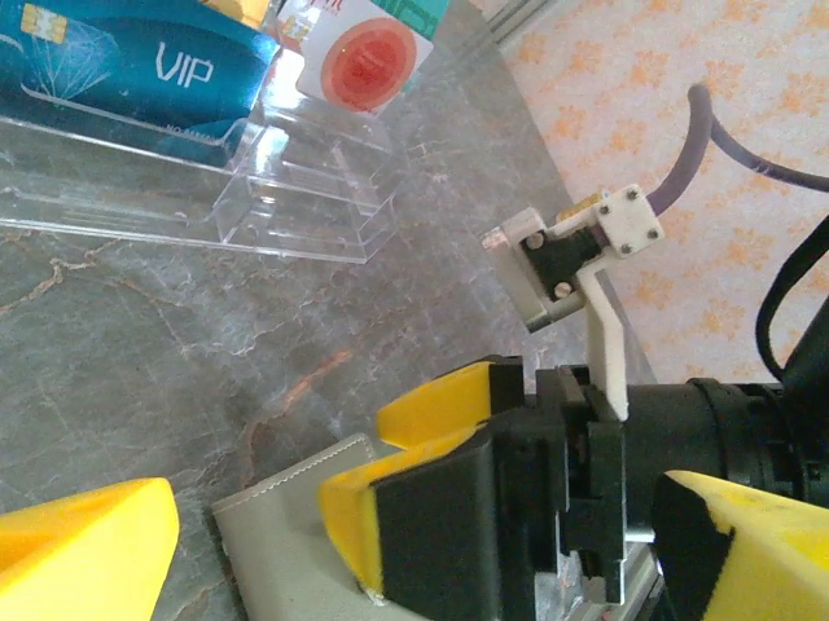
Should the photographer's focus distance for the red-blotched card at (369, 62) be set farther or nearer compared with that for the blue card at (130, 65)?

Farther.

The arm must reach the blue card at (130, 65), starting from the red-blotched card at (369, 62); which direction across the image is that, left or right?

Left.

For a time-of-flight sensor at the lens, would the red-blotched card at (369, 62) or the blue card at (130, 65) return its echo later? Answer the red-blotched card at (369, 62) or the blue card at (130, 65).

The red-blotched card.

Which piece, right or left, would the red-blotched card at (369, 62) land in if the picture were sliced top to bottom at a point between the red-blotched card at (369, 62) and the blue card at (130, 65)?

Right.

